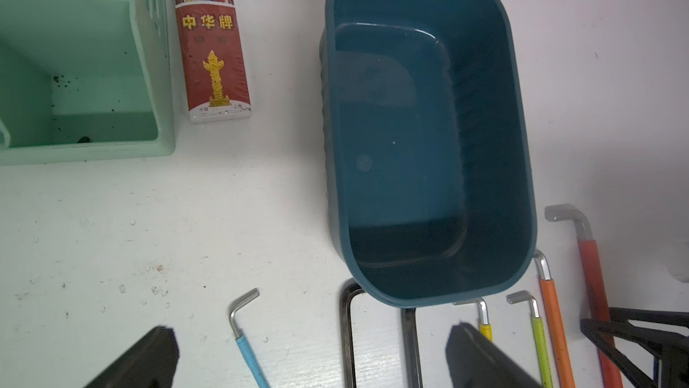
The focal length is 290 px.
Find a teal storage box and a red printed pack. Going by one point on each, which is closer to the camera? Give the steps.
Teal storage box: at (434, 226), depth: about 27.5 cm
Red printed pack: at (206, 12), depth: about 23.4 cm
Comparison: 23.4 < 27.5
Closer: red printed pack
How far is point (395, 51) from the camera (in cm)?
28.7
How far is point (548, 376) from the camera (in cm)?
28.9
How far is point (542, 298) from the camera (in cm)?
30.1
